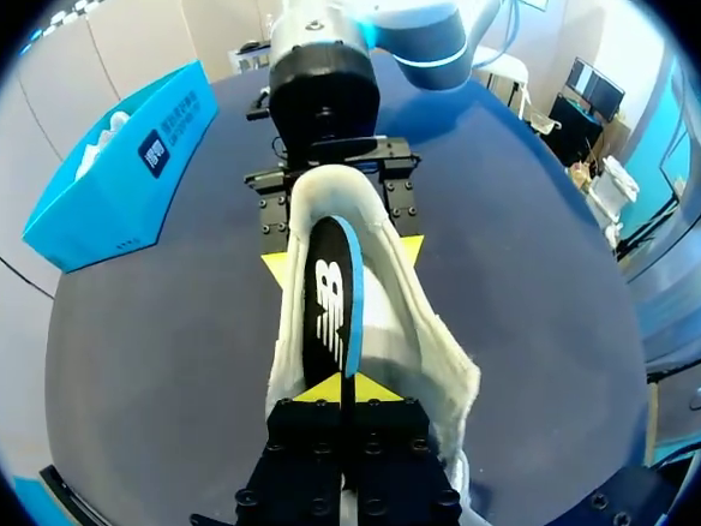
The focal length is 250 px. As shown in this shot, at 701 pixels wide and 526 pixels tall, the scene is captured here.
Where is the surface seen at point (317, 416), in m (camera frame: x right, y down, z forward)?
(-0.011, 0.052, 0.075)

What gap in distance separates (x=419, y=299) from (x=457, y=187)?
20.9 cm

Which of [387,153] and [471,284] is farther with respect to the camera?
[471,284]

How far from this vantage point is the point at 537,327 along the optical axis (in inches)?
7.51

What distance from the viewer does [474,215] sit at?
0.255 metres

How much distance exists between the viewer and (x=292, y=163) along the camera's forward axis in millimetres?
181

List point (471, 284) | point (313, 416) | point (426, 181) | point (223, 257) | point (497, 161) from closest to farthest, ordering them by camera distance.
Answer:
point (313, 416)
point (471, 284)
point (223, 257)
point (426, 181)
point (497, 161)

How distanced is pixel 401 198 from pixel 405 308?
0.280 feet

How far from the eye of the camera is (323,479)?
0.050 m

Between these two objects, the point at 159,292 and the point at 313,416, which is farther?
the point at 159,292

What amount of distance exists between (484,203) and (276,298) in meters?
0.249

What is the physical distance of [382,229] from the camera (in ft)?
0.449

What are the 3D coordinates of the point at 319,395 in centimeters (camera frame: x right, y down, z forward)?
(-1.2, 5.2, 8.9)

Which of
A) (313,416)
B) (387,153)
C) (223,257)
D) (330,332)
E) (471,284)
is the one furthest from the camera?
(223,257)

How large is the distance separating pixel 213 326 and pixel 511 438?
28.6cm

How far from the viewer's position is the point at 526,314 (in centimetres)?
19.8

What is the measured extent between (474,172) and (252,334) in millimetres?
319

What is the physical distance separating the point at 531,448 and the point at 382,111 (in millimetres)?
490

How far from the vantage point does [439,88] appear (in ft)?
0.853

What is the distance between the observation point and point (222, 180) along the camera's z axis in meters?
0.299

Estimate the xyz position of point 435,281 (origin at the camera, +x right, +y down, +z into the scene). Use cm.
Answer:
(7.6, 1.6, 21.8)

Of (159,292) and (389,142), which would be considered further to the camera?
(159,292)

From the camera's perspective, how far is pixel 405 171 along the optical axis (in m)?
0.175
